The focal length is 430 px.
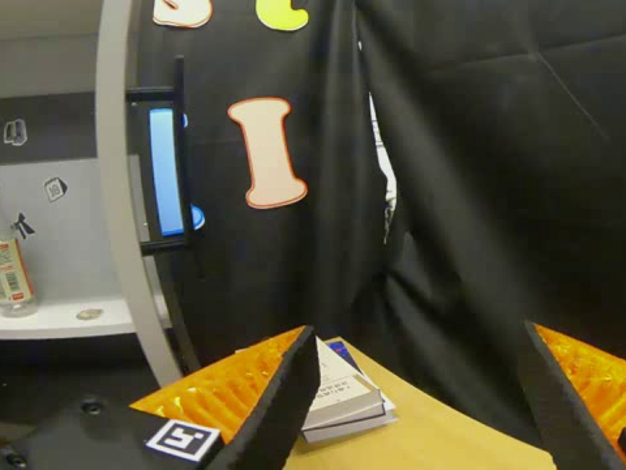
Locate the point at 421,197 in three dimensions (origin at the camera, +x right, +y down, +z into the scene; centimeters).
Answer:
(27.8, -10.5, 103.2)

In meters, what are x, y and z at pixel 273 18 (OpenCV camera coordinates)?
(-0.141, -0.656, 1.004)

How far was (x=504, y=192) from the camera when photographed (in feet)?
2.660

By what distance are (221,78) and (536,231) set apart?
32.88 inches

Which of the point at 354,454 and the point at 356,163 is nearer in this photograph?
the point at 354,454

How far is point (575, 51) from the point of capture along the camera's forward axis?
1.839ft

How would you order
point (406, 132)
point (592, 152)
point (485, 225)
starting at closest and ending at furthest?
point (592, 152) < point (485, 225) < point (406, 132)

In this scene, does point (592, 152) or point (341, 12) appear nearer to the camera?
point (592, 152)

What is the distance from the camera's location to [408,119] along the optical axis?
3.298ft

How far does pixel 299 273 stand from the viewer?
110.3 centimetres

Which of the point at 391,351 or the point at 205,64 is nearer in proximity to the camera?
the point at 205,64

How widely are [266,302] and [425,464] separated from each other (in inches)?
24.27

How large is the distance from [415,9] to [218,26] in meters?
0.513

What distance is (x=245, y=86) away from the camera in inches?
38.71

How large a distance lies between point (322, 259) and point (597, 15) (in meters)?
0.932

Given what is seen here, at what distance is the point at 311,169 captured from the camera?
1.096 m

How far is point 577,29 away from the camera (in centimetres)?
54.2

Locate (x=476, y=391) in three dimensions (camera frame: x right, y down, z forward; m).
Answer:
(0.417, 0.516, 1.033)

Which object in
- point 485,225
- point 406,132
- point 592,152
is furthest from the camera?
point 406,132

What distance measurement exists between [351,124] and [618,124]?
2.383ft

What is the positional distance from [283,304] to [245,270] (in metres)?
0.151

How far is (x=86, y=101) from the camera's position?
70.9 cm

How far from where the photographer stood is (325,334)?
1.165 metres
